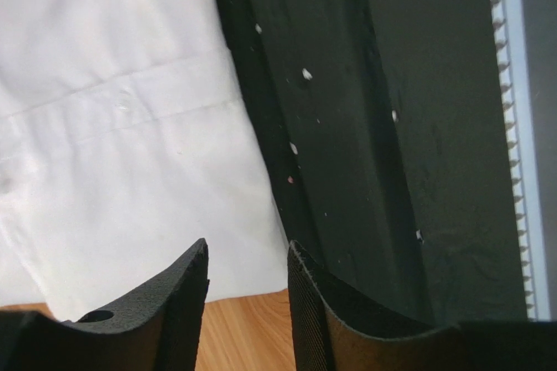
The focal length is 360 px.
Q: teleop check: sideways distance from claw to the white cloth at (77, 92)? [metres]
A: left: 0.116 m
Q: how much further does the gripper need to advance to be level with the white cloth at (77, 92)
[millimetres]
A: 130 mm
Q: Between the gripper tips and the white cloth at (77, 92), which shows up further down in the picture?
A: the gripper tips
